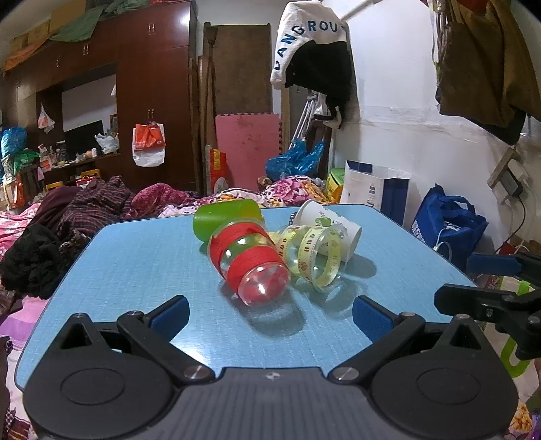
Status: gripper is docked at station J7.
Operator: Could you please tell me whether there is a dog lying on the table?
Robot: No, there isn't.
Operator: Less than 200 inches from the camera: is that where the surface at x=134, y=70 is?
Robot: Yes.
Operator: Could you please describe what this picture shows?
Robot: A black gripper reaches over a light blue table holding a few rounded objects in green, red and white, and pale yellow-green, in a cluttered room with bags and hanging clothes.
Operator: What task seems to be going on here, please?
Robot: The gripper seems to be getting ready to pick up one of the objects on the table.
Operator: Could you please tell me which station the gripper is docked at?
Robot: The gripper is docked at station J7.
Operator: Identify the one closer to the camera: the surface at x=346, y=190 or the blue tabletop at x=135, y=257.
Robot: blue tabletop at x=135, y=257
